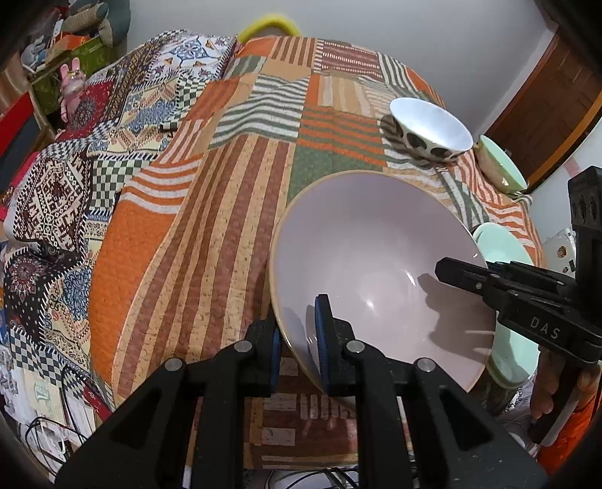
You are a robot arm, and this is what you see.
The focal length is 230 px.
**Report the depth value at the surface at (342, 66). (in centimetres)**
I'd estimate 50.6 centimetres.

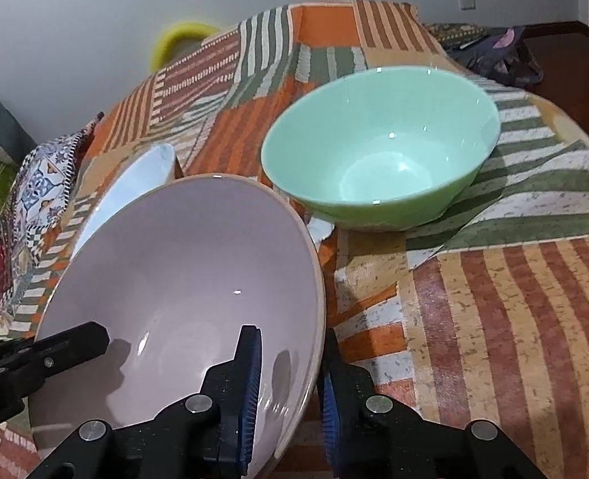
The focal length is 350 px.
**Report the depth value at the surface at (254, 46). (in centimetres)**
I'd estimate 52.4 centimetres.

